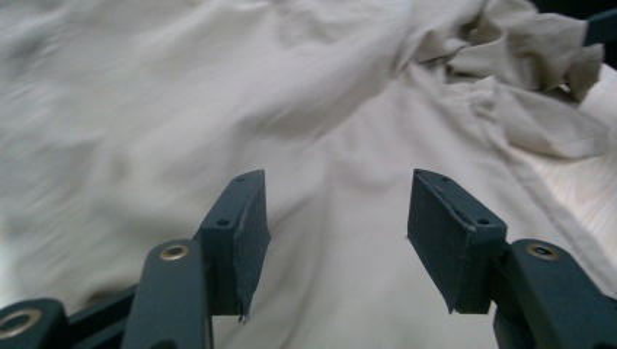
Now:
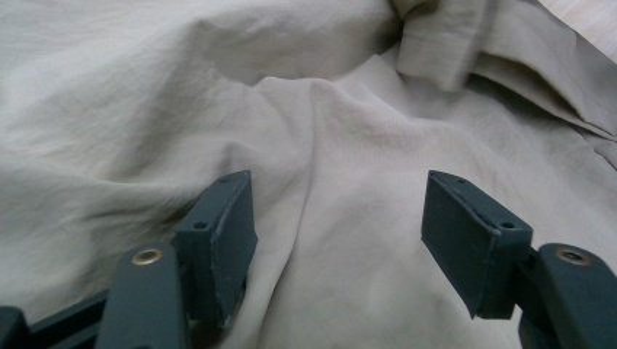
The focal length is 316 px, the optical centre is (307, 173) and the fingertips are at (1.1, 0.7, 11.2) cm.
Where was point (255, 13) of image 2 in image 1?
[282, 106]
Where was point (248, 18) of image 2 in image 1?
[276, 110]
